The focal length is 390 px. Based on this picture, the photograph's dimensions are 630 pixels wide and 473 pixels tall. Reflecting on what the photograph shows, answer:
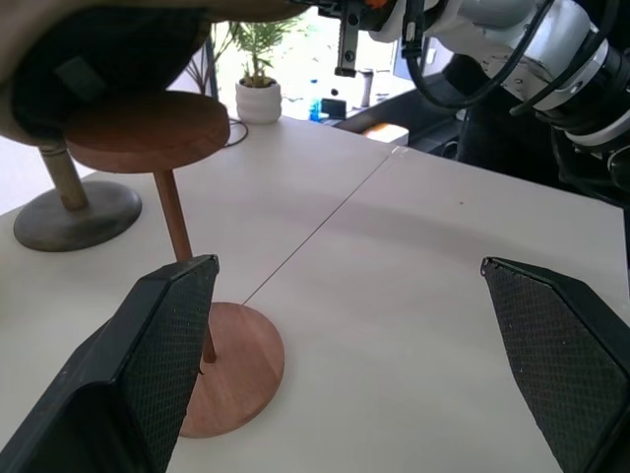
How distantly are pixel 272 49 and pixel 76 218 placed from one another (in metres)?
0.46

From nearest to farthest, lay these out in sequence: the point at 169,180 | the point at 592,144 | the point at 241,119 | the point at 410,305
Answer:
1. the point at 169,180
2. the point at 592,144
3. the point at 410,305
4. the point at 241,119

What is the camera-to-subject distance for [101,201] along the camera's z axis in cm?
55.6

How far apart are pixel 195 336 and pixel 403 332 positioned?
1.114 feet

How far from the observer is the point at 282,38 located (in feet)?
2.44

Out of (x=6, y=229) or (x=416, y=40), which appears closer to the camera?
(x=416, y=40)

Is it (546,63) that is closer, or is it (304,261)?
(546,63)

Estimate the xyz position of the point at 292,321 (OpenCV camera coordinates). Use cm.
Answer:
(-2.3, 8.7, 40.4)

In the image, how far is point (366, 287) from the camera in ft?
1.47

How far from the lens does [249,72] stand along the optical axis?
75.1 centimetres

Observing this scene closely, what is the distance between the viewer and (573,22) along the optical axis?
0.25 metres

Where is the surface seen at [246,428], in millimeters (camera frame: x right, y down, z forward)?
(-55, 154, 313)

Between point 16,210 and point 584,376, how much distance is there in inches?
26.93

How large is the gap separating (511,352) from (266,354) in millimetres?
298

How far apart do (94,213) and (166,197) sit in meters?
0.41

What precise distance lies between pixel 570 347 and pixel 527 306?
1.5 centimetres

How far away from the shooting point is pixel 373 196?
61.4 cm

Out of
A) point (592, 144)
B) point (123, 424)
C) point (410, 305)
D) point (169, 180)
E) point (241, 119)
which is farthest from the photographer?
point (241, 119)

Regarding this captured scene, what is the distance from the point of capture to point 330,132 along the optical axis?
2.700ft

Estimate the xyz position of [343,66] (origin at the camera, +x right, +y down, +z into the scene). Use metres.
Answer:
(0.017, -0.106, 0.238)

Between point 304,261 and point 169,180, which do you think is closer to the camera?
point 169,180

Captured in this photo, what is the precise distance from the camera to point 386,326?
40.2 centimetres

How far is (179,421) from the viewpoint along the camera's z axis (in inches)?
3.01
